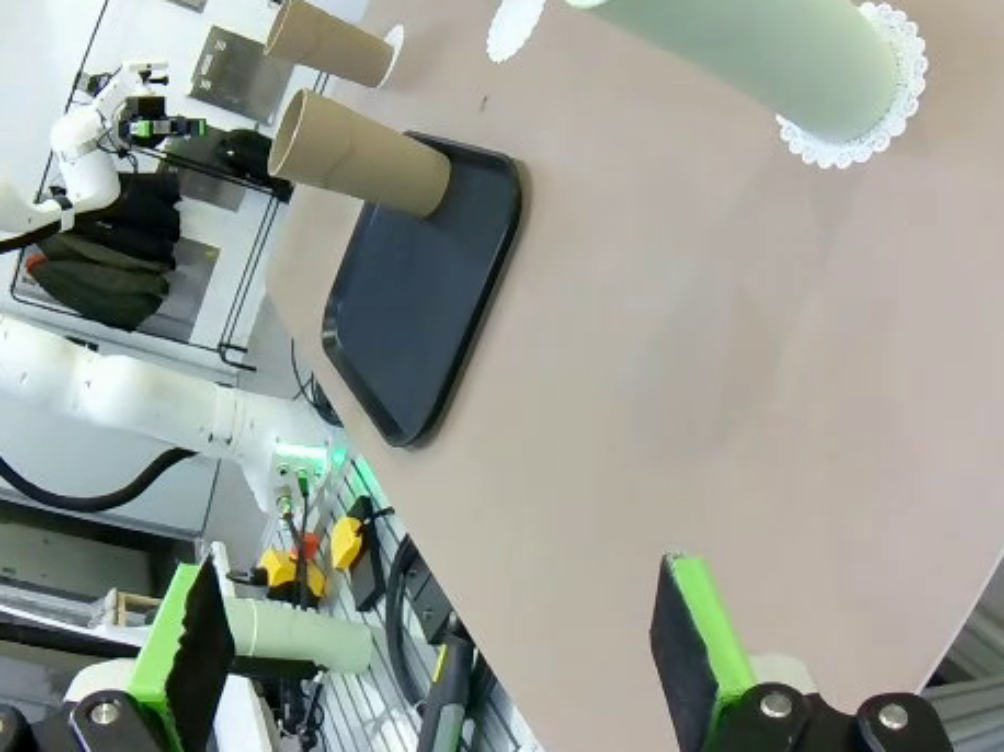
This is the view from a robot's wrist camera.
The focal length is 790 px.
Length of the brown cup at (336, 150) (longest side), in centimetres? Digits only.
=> 17.0
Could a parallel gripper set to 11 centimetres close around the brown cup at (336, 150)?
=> Yes.
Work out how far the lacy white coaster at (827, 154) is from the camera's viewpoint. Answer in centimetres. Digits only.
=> 35.7
